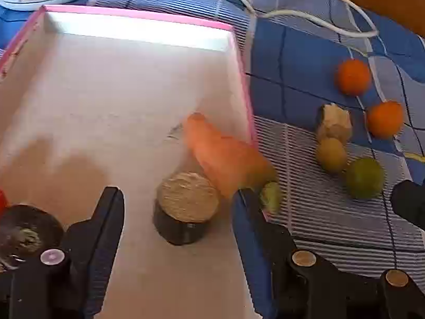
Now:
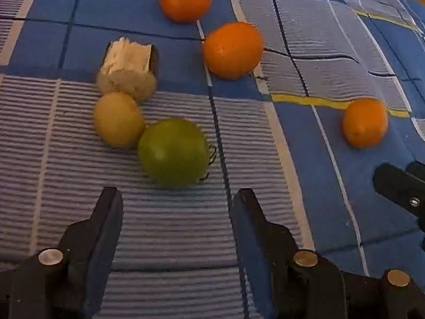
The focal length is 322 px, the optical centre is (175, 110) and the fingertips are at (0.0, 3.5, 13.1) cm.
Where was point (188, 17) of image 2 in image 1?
[354, 93]
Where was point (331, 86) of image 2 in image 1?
out of view
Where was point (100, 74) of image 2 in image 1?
[322, 125]
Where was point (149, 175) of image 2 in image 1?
[349, 191]
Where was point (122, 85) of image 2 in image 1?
[332, 134]
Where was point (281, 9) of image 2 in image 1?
[406, 90]
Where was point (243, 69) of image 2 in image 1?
[390, 133]
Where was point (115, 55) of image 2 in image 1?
[330, 114]
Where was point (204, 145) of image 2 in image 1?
[381, 176]
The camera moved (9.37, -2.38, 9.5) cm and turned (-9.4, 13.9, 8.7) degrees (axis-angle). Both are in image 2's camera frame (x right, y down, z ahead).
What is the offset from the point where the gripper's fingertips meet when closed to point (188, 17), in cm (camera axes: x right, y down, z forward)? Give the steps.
In image 1: (354, 93)
Lens distortion: too large to triangulate
Depth ≈ 22.9 cm
Right of the camera ≈ 1.0 cm
Down from the camera ≈ -6.9 cm
From the fingertips = (right, down, depth) - fingertips = (1.0, -6.9, 22.9) - (0.0, 3.5, 13.1) = (1.0, -10.4, 9.8) cm
Would closing now pinch that exact spot? no
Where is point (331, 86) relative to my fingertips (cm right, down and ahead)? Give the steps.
In image 1: out of view, so can't triangulate
Depth ≈ 23.7 cm
Right of the camera ≈ 12.5 cm
Down from the camera ≈ -2.0 cm
From the fingertips = (right, down, depth) - fingertips = (12.5, -2.0, 23.7) - (0.0, 3.5, 13.1) = (12.5, -5.5, 10.6) cm
Would closing now pinch that exact spot? no
